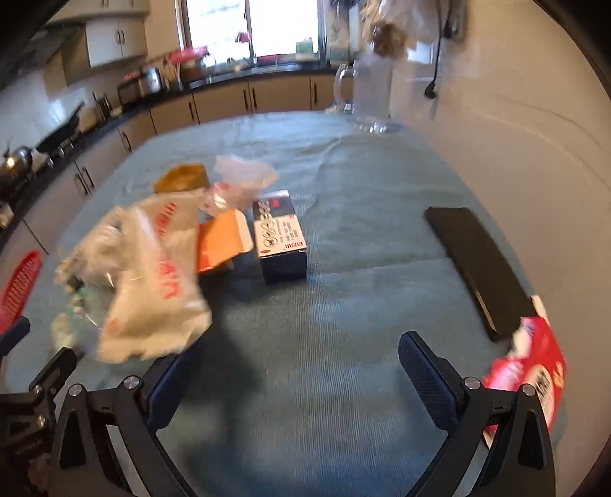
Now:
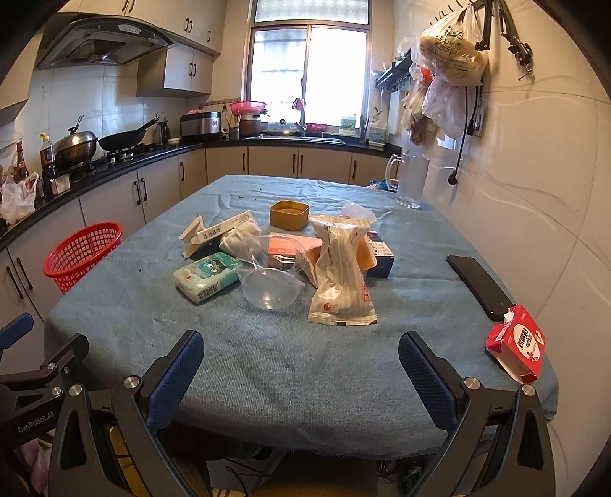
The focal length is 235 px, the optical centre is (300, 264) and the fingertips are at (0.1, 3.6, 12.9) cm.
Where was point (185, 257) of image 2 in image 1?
[69, 291]
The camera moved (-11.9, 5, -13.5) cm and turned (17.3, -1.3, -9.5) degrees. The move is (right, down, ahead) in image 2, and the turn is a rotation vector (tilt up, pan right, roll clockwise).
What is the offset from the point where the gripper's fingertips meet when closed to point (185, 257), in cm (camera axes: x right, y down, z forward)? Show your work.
In image 1: (69, 291)
Lens distortion: too large to triangulate
Depth: about 31.1 cm
Right of the camera: about -16.7 cm
Down from the camera: about -1.0 cm
From the fingertips = (right, down, depth) - fingertips = (-16.7, -1.0, 31.1) - (0.1, 3.6, 12.9) = (-16.8, -4.6, 18.2) cm
Between the fingers? no
